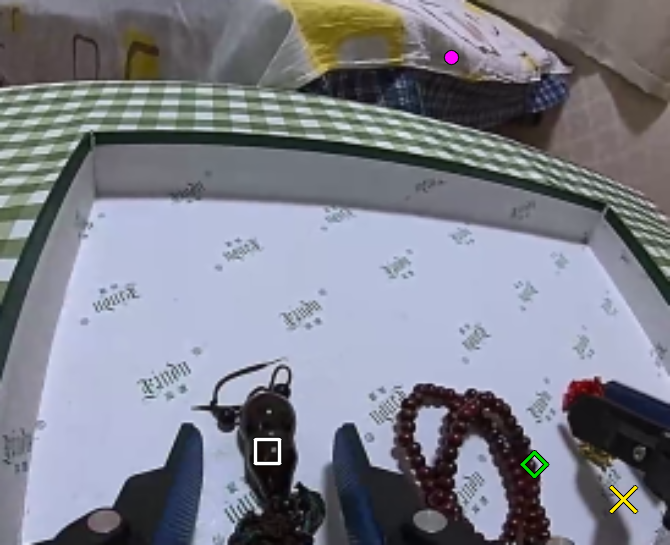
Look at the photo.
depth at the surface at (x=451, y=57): 69 cm.
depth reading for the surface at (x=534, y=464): 14 cm.
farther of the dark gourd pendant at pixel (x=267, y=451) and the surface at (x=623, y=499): The surface at (x=623, y=499).
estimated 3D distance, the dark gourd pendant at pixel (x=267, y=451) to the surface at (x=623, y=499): 16 cm.
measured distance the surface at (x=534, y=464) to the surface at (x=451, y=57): 71 cm.
